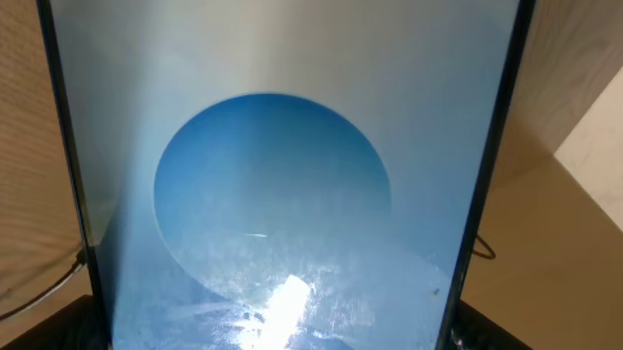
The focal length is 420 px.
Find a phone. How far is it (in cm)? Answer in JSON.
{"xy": [285, 71], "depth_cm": 6.9}
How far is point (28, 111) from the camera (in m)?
0.167
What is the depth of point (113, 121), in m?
0.073
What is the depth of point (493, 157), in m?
0.072
